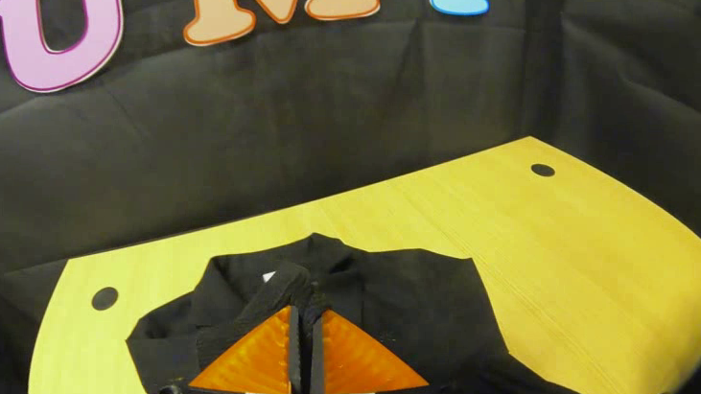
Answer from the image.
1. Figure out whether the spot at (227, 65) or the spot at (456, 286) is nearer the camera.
the spot at (456, 286)
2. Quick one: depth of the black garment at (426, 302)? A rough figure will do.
299 mm
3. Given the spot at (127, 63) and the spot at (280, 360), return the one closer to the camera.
the spot at (280, 360)
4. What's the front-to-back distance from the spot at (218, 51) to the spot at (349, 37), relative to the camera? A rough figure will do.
57 mm
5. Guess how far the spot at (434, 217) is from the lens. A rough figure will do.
465 mm
